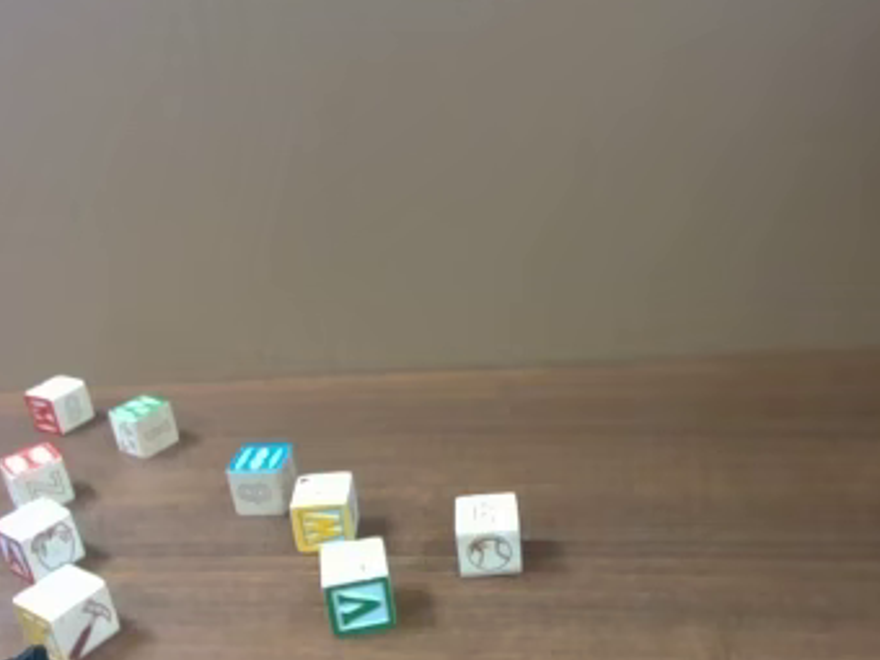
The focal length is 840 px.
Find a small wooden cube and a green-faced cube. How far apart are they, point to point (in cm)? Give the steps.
Small wooden cube: pixel (68, 614), depth ≈ 36.8 cm
Green-faced cube: pixel (355, 586), depth ≈ 36.9 cm
Offset across the image ≈ 12.7 cm
Depth offset = 36.9 - 36.8 = 0.1 cm
Straight-line distance = √(offset across the image² + depth offset²) = √(12.7² + 0.1²) = 12.7 cm
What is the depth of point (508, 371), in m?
0.620
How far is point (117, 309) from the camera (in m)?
0.640
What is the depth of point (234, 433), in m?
0.570
